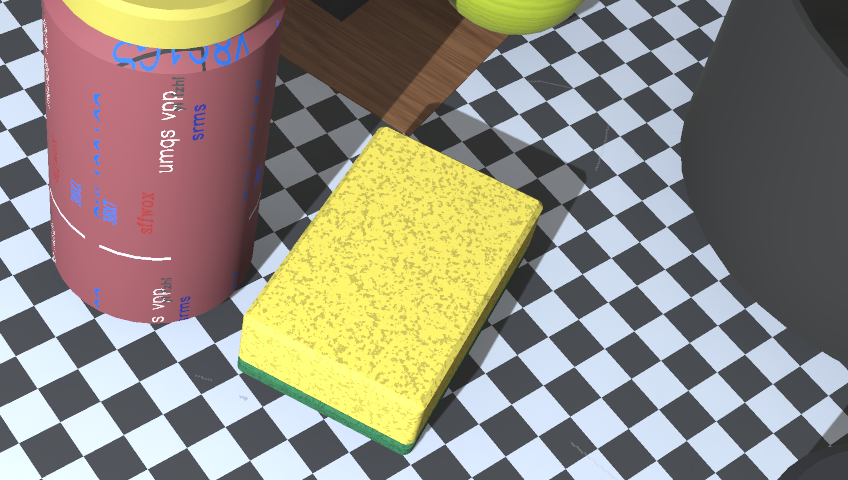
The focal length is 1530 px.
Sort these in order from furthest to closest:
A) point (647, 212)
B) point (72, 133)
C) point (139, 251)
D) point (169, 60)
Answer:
point (647, 212)
point (139, 251)
point (72, 133)
point (169, 60)

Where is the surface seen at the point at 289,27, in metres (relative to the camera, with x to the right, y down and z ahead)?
(-0.055, -0.086, 0.620)

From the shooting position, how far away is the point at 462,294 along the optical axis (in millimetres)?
516

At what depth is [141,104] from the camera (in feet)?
1.414

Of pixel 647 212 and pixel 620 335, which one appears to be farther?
pixel 647 212

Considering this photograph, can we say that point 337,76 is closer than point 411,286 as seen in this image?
No

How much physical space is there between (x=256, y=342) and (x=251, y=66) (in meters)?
0.106

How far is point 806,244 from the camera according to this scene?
540 mm

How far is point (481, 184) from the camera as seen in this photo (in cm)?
54.7

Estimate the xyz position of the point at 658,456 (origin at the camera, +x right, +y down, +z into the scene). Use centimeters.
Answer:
(8.1, 7.5, 52.8)

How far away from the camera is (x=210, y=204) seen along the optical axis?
47.6 centimetres

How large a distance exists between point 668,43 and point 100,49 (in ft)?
1.000

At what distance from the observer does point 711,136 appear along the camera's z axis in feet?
1.894

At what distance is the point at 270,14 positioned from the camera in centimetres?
43.8

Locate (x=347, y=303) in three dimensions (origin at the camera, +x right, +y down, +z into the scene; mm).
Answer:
(-25, 21, 506)

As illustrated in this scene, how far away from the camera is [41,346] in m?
0.513

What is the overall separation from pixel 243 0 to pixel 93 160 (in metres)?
0.076

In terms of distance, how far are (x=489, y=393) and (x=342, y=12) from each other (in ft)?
0.593

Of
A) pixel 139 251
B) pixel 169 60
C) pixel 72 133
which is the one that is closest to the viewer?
pixel 169 60

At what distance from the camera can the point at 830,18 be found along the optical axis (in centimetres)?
67.1

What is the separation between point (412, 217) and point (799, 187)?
0.135m

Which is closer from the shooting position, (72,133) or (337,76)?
(72,133)

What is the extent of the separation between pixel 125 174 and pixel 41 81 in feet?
0.472
